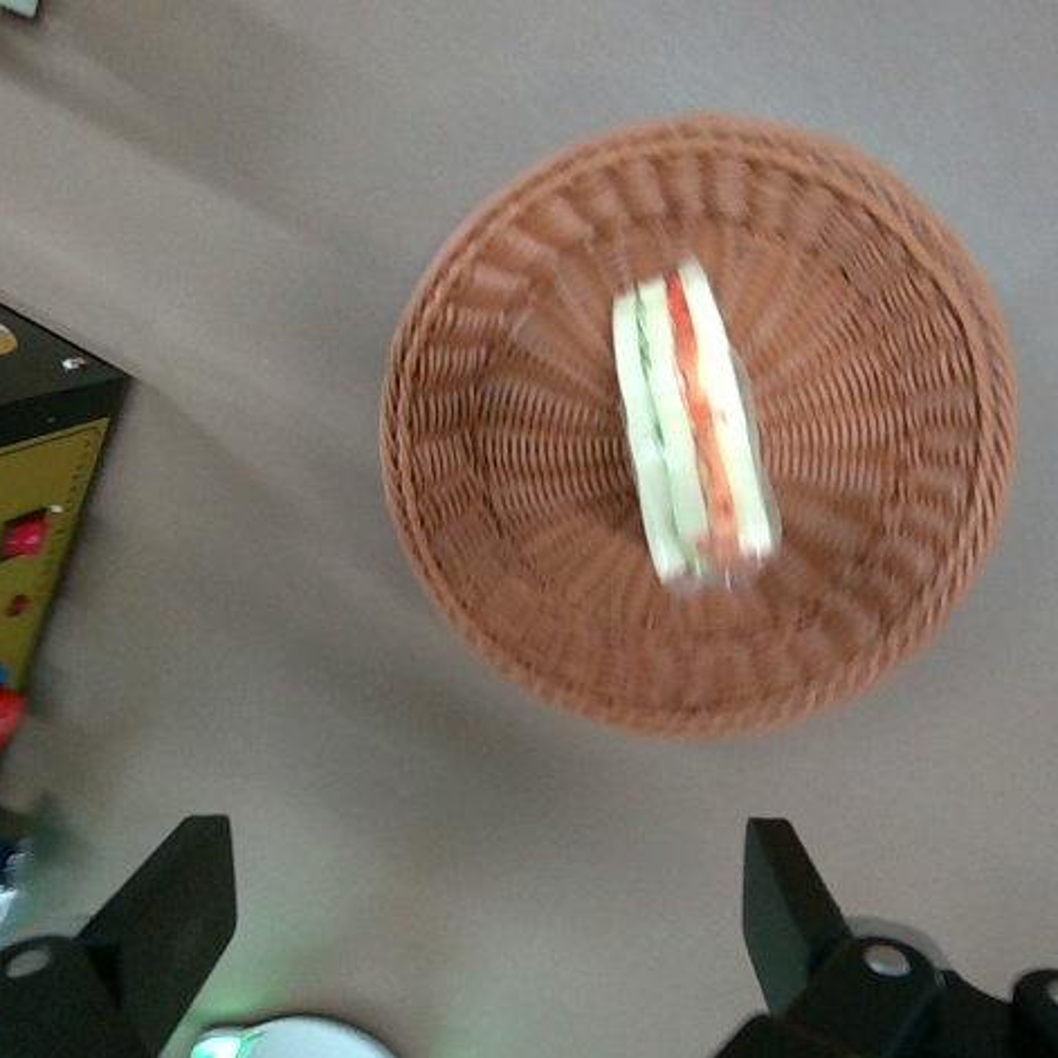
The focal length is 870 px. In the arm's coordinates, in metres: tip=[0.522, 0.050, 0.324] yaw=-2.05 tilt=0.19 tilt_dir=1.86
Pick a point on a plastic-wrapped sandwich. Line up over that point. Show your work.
Plastic-wrapped sandwich: pixel (706, 504)
Where the gripper would land: (613, 480)
Gap right in the picture: about 0.045 m
Gap up in the picture: about 0.013 m, after correcting for the viewing angle (in raw pixels, the point is below the landing spot)
Picture right, in the arm's axes = (cos(yaw), sin(yaw)) = (cos(-2.05), sin(-2.05)) = (-0.461, -0.887)
Picture up, in the arm's axes = (-sin(yaw), cos(yaw)) = (0.887, -0.461)
Move = gap right * picture right + gap up * picture up = 0.045 * (-0.461, -0.887) + 0.013 * (0.887, -0.461) = (-0.009, -0.046) m
Target = tip + move = (0.522, 0.050) + (-0.009, -0.046) = (0.513, 0.004) m
Distance to move = sqrt((-0.009)^2 + (-0.046)^2) = 0.047 m
Lined up to begin with (within 0.02 m)? 0.047 >= 0.02, so no
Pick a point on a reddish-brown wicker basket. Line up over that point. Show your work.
Reddish-brown wicker basket: pixel (865, 331)
Where the gripper would land: (613, 480)
Gap right in the picture: about 0.121 m
Gap up in the picture: about 0.075 m
Picture right, in the arm's axes = (cos(yaw), sin(yaw)) = (cos(-2.05), sin(-2.05)) = (-0.461, -0.887)
Picture up, in the arm's axes = (-sin(yaw), cos(yaw)) = (0.887, -0.461)
Move = gap right * picture right + gap up * picture up = 0.121 * (-0.461, -0.887) + 0.075 * (0.887, -0.461) = (0.011, -0.142) m
Target = tip + move = (0.522, 0.050) + (0.011, -0.142) = (0.533, -0.092) m
Distance to move = sqrt(0.011^2 + (-0.142)^2) = 0.142 m
Lined up to begin with (within 0.02 m)? 0.142 >= 0.02, so no
